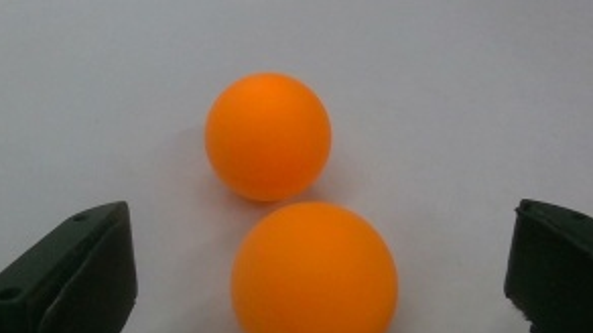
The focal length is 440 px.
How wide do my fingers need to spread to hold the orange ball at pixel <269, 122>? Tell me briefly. Best guess: 3.7cm.
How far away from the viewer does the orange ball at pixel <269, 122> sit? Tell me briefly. Around 12.5cm.
